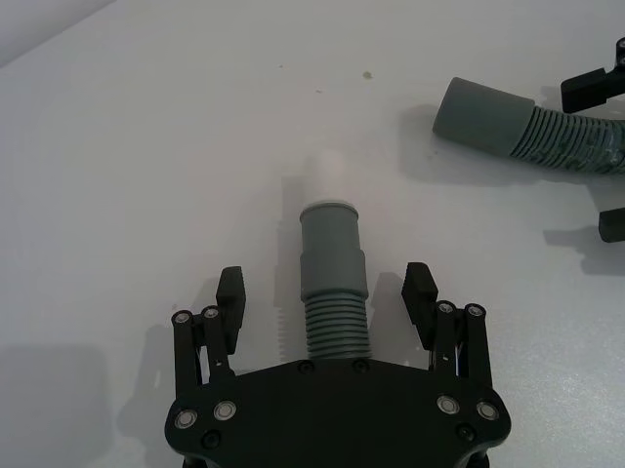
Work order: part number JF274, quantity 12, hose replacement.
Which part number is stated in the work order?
JF274

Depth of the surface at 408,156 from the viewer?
16.5 cm

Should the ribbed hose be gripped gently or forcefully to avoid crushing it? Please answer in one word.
Gently

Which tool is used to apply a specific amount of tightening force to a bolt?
A torque wrench

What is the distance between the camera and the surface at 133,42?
17.5 cm

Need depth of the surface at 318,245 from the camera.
11.9 cm

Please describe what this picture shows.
A black two-fingered gripper is positioned over a pale surface around a grey ribbed hose with a smooth end, while another similar hose end and parts of a second black gripper appear at the right.

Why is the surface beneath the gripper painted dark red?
The surface is not dark red; it is a pale, whitish colour.

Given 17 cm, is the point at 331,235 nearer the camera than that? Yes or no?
yes

